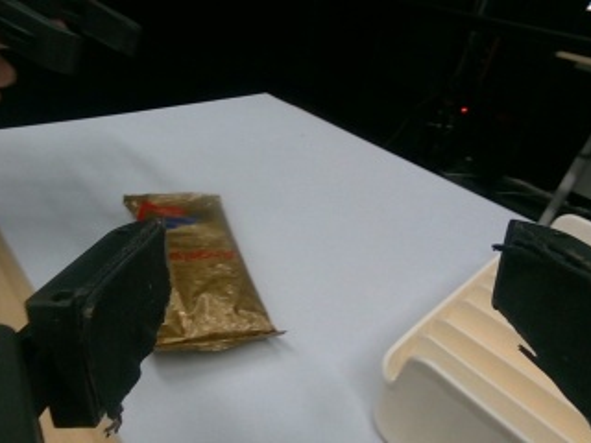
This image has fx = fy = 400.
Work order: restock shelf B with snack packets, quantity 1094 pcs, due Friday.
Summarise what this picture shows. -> A shiny gold packet lies on a pale tabletop between dark gripper fingers, with a cream ridged tray or rack on the right and a dark background behind.
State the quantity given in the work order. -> 1094 pcs
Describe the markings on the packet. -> It has red and blue printed markings near the top and red lettering across the middle.
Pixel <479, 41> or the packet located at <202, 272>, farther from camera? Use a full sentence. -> Of pixel <479, 41> and the packet located at <202, 272>, the one farther from the camera is pixel <479, 41>.
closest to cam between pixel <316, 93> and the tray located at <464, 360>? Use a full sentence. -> Comparing how far pixel <316, 93> and the tray located at <464, 360> are from the camera, the nearer is the tray located at <464, 360>.
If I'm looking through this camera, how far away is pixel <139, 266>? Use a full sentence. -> Pixel <139, 266> has a depth from the camera of 0.078 m.
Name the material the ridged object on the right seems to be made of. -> It seems to be made of cream-coloured plastic.
